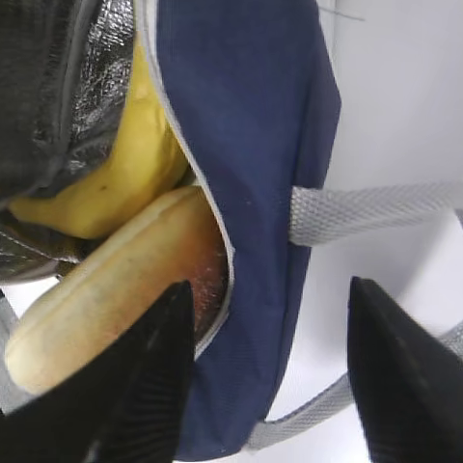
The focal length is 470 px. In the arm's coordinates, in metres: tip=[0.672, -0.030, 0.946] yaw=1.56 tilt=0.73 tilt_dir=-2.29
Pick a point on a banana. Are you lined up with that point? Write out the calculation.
Banana: at (147, 164)
Going straight down, the gripper lands at: (434, 265)
Gap right in the image ≈ -0.110 m
Gap up in the image ≈ 0.053 m
Image right, in the arm's axes = (cos(yaw), sin(yaw)) = (cos(1.56), sin(1.56)) = (0.011, 1.000)
Image up, in the arm's axes = (-sin(yaw), cos(yaw)) = (-1.000, 0.011)
Move = gap right × image right + gap up × image up = -0.110 × (0.011, 1.000) + 0.053 × (-1.000, 0.011) = (-0.054, -0.109) m
Target = tip + move = (0.672, -0.030) + (-0.054, -0.109) = (0.618, -0.139) m
Distance to move = √((-0.054)² + (-0.109)²) = 0.122 m
Lined up (within 0.02 m)? 0.122 ≥ 0.02, so no
